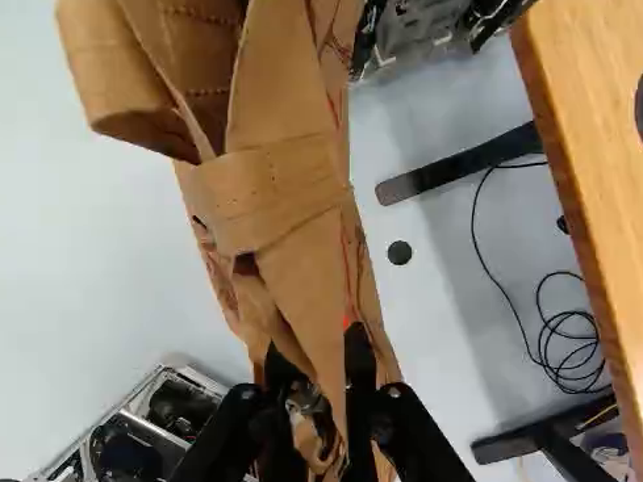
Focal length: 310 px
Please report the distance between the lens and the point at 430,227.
About 93.4 cm.
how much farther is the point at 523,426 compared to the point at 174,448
About 35.0 cm.
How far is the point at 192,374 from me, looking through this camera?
About 88.1 cm.
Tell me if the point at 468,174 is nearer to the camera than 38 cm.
No.
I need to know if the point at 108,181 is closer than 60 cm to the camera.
No.
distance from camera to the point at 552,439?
About 89.8 cm.
